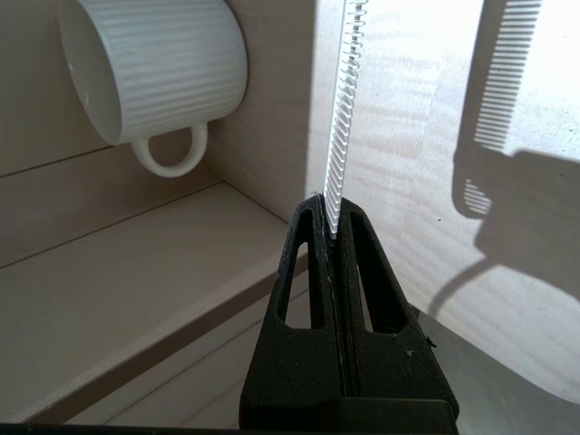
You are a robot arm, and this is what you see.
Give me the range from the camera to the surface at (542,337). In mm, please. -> It's 191 mm away.
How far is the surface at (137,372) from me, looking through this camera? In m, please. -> Depth: 0.220 m.
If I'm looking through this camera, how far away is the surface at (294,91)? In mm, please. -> 257 mm, roughly.
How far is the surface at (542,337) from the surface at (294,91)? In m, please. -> Just about 0.197 m.
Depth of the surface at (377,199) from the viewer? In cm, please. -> Around 23.7 cm.
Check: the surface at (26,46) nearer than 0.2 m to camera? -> No.
